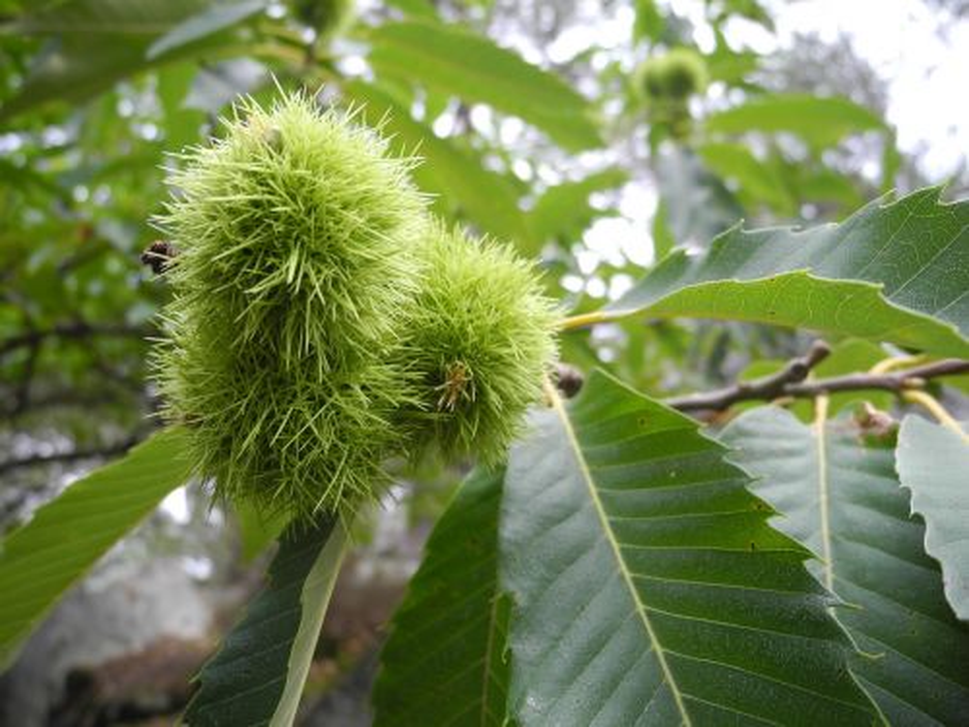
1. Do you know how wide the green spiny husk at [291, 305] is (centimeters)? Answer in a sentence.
From the image, the width of the green spiny husk at [291, 305] is estimated at 5.0 cm.
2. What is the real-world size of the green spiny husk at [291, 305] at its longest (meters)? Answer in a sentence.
The overall length of the green spiny husk at [291, 305] works out to 0.087 m.
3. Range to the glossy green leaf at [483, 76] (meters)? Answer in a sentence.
The estimated depth of the glossy green leaf at [483, 76] from the camera is 0.460 m.
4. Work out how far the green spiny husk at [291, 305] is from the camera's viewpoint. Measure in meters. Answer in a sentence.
In this image, the depth of the green spiny husk at [291, 305] is roughly 0.264 m.
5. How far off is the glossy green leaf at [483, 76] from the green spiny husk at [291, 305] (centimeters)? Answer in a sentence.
The distance of the green spiny husk at [291, 305] from the glossy green leaf at [483, 76] is about 22.0 cm.
